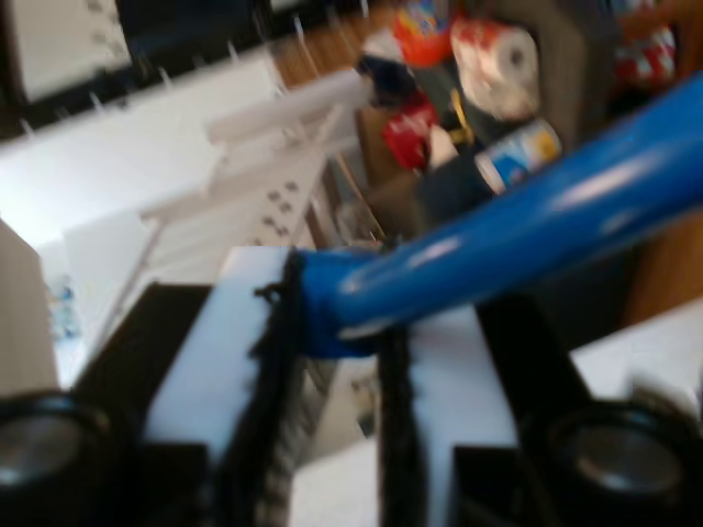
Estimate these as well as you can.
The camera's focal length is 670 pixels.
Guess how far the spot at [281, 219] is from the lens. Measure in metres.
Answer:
4.033 m.
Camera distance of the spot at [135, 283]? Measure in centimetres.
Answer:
381.1 cm.
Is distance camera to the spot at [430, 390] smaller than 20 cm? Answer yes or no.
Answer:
Yes.
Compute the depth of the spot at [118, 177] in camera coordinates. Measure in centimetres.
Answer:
401.8 cm.
